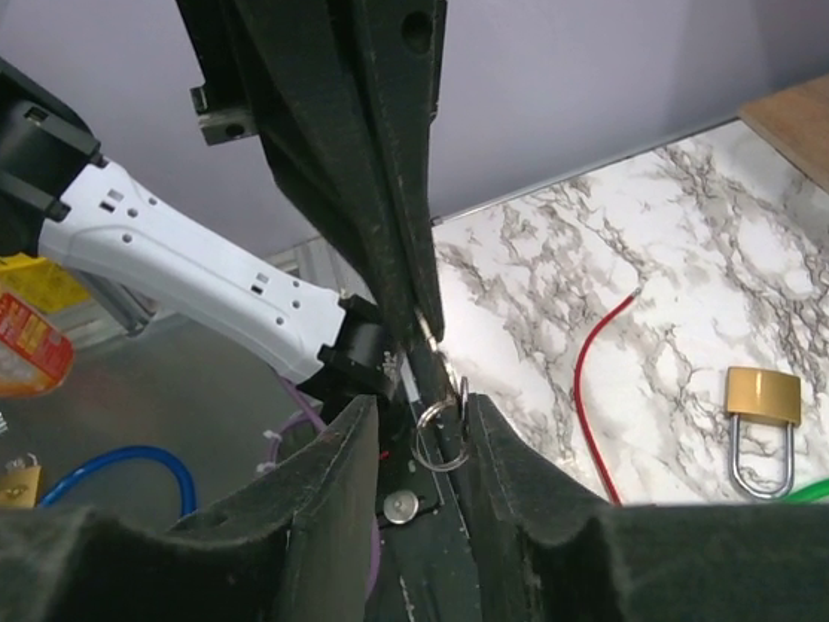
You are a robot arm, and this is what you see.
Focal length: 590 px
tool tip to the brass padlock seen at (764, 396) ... 43.2 cm
